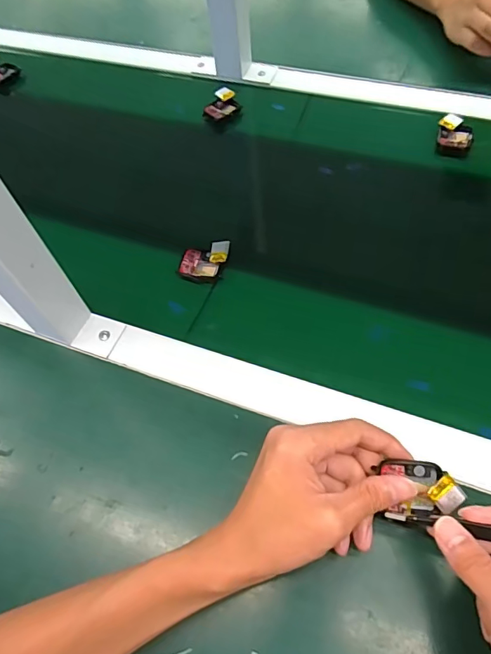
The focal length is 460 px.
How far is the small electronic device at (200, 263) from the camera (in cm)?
46.8
